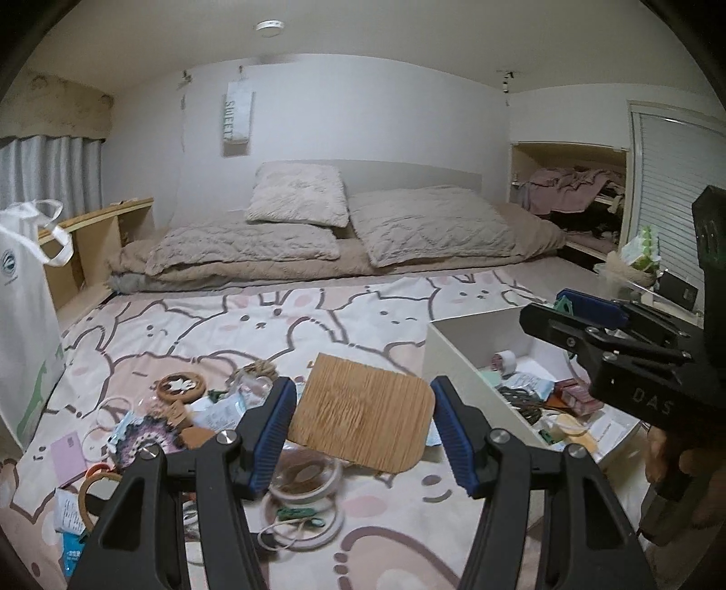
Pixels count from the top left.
Let me know the depth of the spot at pixel (335, 174).
[A] 1054mm
[B] 740mm
=> A
whats closer to the camera the spot at pixel (573, 367) or the spot at pixel (361, 297)
[A] the spot at pixel (361, 297)
[B] the spot at pixel (573, 367)
=> B
The spot at pixel (224, 271) — depth?
[A] 464mm
[B] 2236mm
[C] 784mm
[D] 1324mm
=> C
What's the z-distance of the spot at pixel (254, 505) from the camera?
[A] 125mm
[B] 239mm
[C] 65mm
=> B
What is the distance between the camera and the spot at pixel (231, 312)?
[A] 1275mm
[B] 660mm
=> B
Report the depth value at the spot at pixel (484, 238).
[A] 3734mm
[B] 521mm
[C] 1937mm
[D] 1005mm
=> D
In the actual world, the spot at pixel (224, 271) is how far from the spot at pixel (254, 505)?
[A] 709mm
[B] 214mm
[C] 389mm
[D] 118mm
=> A
